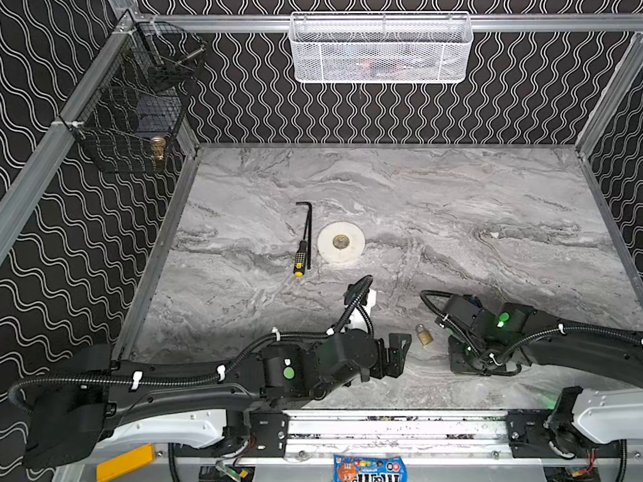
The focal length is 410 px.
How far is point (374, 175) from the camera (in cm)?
115.8
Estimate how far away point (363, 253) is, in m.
0.995
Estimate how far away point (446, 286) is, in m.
0.949
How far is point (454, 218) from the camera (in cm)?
106.6
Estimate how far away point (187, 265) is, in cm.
98.1
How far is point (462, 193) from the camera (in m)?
1.115
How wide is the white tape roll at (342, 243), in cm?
11.2
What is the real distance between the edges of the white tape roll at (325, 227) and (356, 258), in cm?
11.3
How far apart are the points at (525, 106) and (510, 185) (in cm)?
23.0
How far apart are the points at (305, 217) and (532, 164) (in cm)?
66.6
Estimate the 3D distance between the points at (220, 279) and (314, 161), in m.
0.420
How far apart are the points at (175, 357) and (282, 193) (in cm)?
45.8
